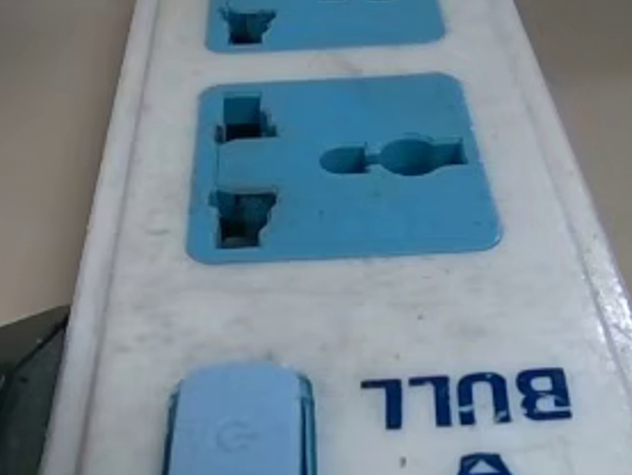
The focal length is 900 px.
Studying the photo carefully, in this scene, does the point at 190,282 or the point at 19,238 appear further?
the point at 19,238

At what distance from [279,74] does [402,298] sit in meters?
0.042

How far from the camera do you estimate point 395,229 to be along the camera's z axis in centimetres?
9.3

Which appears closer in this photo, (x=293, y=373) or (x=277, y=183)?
(x=293, y=373)

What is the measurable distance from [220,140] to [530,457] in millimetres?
54

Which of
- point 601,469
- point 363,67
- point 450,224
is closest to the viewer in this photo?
point 601,469

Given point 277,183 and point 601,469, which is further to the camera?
point 277,183

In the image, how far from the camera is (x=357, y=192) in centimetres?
9.7

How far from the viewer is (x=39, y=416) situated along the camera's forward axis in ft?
0.251

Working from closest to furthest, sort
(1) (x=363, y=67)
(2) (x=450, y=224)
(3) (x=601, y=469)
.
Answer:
(3) (x=601, y=469) → (2) (x=450, y=224) → (1) (x=363, y=67)

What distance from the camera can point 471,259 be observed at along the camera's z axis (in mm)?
90

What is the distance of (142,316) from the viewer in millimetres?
84

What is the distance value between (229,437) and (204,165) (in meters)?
0.039

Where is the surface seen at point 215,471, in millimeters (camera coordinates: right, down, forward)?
(-8, 18, 69)

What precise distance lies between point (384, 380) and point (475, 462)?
0.42 inches

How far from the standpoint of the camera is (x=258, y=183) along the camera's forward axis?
98 millimetres

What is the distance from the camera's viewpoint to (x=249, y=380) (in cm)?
7.5

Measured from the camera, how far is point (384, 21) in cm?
12.3

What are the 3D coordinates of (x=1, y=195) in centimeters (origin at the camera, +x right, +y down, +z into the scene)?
(-5.2, -0.7, 14.5)

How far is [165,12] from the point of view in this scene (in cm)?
13.1

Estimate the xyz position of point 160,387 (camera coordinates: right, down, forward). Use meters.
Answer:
(-0.014, 0.013, 0.078)

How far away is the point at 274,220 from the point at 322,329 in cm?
1.6
